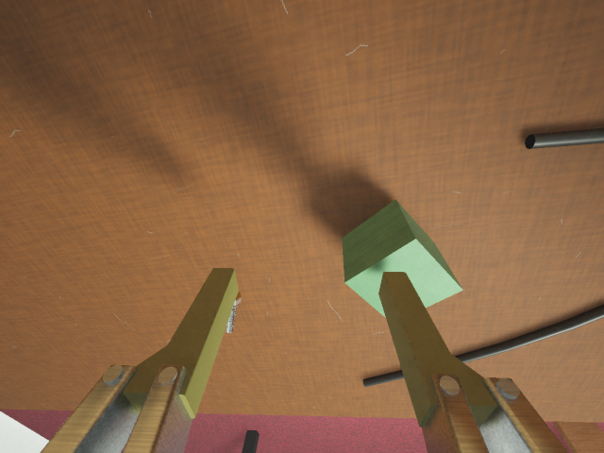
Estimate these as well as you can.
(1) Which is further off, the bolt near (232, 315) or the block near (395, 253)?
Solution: the bolt
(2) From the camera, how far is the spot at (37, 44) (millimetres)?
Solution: 119 millimetres
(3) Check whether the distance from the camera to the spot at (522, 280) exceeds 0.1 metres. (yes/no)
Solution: yes
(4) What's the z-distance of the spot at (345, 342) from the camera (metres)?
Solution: 0.214 metres
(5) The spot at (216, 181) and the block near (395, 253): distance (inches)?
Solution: 4.2 inches
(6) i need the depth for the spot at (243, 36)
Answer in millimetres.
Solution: 110 millimetres
